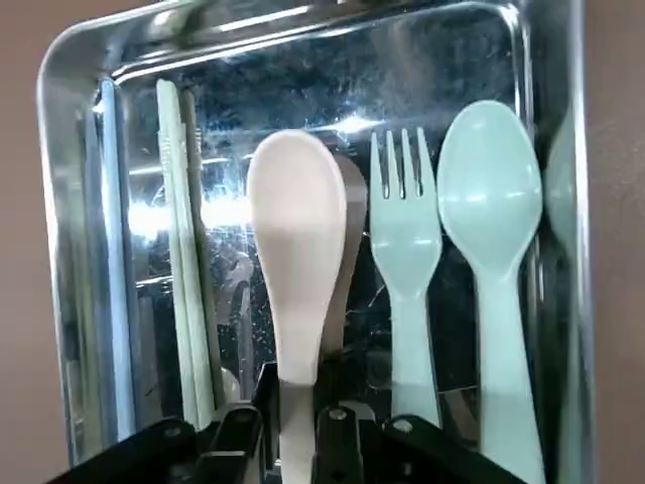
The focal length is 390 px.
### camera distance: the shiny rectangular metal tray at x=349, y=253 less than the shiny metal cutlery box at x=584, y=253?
nope

